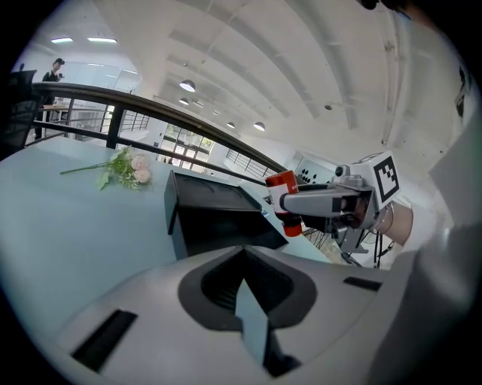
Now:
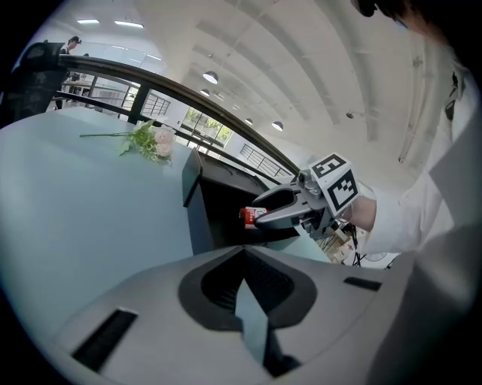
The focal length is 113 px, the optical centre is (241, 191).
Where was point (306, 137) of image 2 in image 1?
[288, 134]
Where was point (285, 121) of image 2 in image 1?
[266, 120]
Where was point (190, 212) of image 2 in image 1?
[174, 238]
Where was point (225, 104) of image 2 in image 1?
[205, 112]
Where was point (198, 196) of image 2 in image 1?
[178, 224]
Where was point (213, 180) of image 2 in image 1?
[192, 206]
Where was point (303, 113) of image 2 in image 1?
[283, 111]
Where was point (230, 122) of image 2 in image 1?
[209, 133]
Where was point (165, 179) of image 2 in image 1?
[147, 207]
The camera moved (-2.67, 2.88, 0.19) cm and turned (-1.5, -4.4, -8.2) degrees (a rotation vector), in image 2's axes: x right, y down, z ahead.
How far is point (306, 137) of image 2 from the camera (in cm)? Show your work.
Match in image 1: (288, 134)
Lens distortion: too large to triangulate
Depth by eye ≈ 422.9 cm
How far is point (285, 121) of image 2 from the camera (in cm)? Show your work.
Match in image 1: (266, 120)
Lens distortion: too large to triangulate
Depth by eye ≈ 509.5 cm
